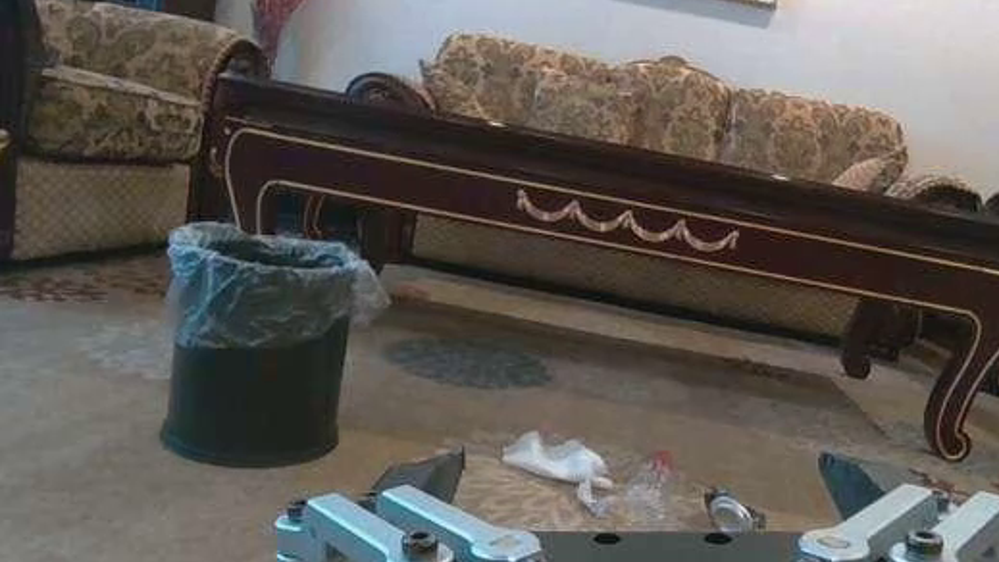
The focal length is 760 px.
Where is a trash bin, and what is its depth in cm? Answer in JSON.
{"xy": [262, 306], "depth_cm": 92.3}
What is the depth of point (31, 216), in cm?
160.7
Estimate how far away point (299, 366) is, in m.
0.972
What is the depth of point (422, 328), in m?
1.872
